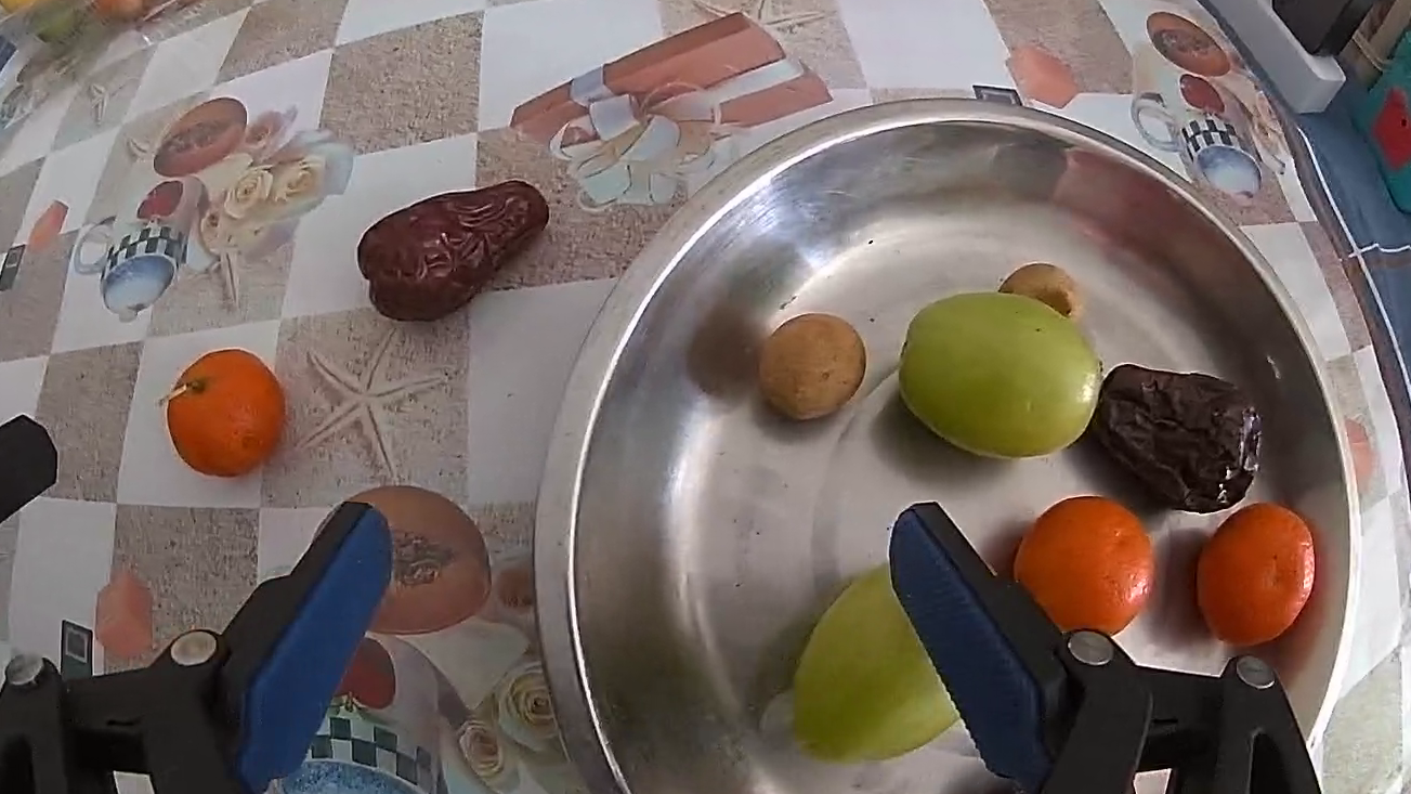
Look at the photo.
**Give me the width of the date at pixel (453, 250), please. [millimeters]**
roughly 29 millimeters

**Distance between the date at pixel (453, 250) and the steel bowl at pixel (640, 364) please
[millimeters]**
Approximately 60 millimeters.

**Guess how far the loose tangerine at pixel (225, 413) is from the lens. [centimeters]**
15 centimeters, roughly.

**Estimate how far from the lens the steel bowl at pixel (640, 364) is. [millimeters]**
Maybe 148 millimeters.

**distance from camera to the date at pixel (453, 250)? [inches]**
Roughly 7 inches from the viewpoint.

